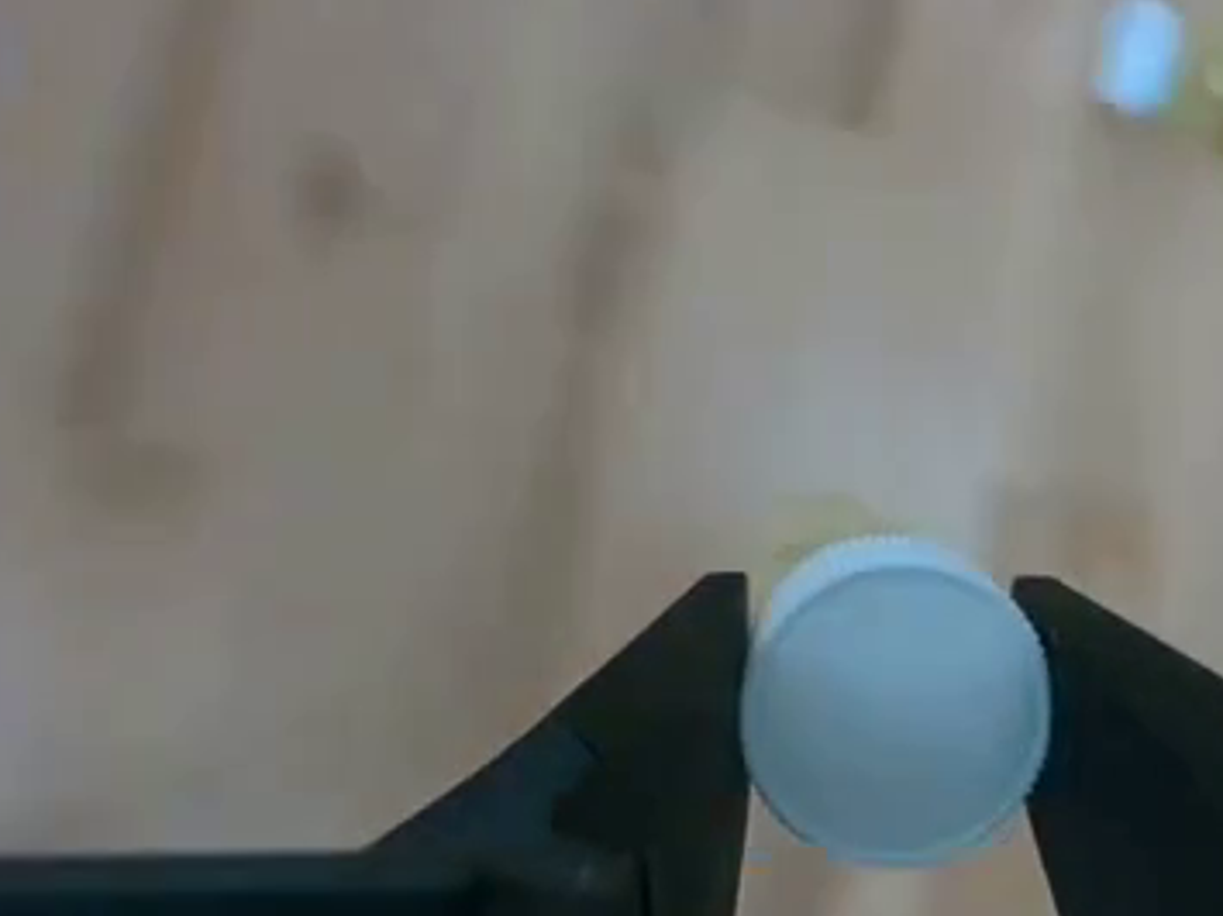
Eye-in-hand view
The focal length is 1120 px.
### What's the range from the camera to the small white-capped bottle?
0.089 m

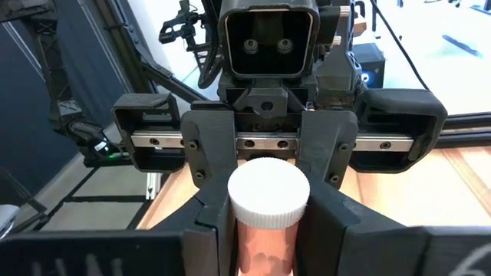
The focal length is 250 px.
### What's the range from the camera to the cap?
0.079 m

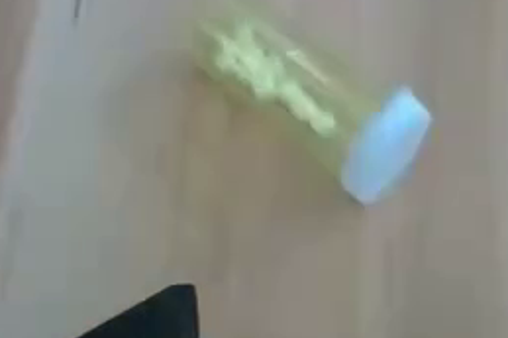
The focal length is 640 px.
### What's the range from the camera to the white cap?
0.152 m

